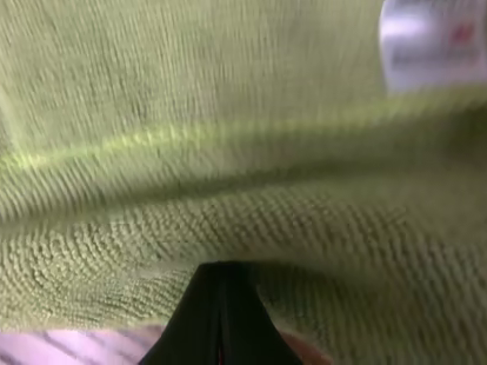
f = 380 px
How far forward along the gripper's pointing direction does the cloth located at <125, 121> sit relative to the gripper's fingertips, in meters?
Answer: 0.021 meters
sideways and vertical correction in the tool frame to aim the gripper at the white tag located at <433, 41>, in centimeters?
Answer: 4.8 centimeters to the right / 5.8 centimeters up
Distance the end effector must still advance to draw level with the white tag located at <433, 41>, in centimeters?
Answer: 1.5 centimeters
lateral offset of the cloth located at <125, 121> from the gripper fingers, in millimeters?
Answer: 23 millimeters to the left
